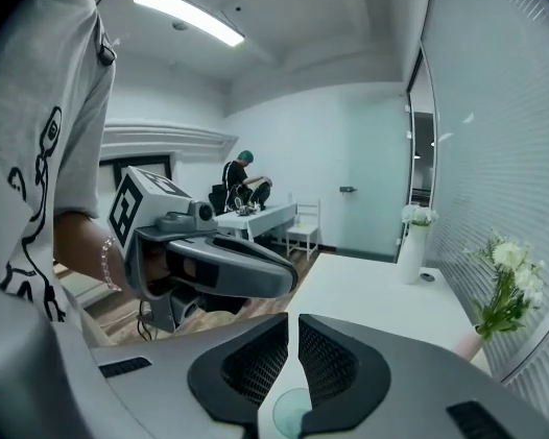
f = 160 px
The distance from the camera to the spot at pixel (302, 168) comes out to 232 cm.
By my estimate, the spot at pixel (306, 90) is 200 cm from the camera.
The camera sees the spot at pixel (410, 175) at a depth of 152 cm.
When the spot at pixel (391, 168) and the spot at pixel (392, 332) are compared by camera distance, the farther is the spot at pixel (391, 168).
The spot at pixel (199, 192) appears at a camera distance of 281 cm.
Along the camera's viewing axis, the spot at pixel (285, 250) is 252 cm out.
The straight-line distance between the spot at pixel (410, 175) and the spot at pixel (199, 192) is 330 cm.
